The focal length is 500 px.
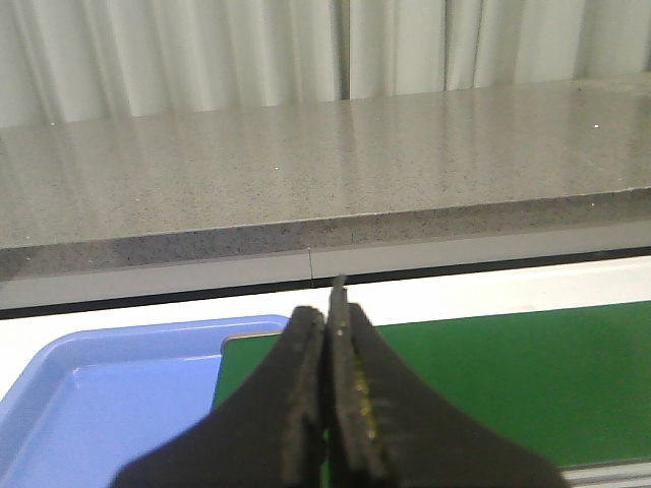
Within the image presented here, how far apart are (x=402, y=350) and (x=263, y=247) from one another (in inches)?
9.31

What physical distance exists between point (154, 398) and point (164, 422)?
0.034 meters

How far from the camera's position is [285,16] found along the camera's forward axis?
1.071 meters

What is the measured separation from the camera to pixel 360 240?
58.6 cm

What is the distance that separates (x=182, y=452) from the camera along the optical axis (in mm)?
63

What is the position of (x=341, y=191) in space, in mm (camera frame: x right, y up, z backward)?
(19, 39, -643)

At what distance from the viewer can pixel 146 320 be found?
1.875ft

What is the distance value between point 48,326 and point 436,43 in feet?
3.007

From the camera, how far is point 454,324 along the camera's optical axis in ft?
1.385

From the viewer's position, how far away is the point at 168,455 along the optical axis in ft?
0.207

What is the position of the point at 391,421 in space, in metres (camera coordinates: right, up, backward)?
(0.009, -0.028, -0.070)

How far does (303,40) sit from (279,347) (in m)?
1.085

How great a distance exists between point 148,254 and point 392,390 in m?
0.540

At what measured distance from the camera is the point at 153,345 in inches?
19.60

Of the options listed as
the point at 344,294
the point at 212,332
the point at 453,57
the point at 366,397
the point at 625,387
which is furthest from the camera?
the point at 453,57

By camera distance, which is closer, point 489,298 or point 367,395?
point 367,395

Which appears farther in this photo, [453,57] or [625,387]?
[453,57]

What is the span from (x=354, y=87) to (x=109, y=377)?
2.746 feet

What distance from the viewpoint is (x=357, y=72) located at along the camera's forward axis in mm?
1120

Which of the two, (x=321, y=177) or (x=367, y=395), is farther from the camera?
(x=321, y=177)

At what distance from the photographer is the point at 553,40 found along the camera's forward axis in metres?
1.124

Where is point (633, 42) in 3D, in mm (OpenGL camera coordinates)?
(690, 403, -1130)

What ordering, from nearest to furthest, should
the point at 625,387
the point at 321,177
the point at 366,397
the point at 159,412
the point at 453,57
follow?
1. the point at 366,397
2. the point at 625,387
3. the point at 159,412
4. the point at 321,177
5. the point at 453,57
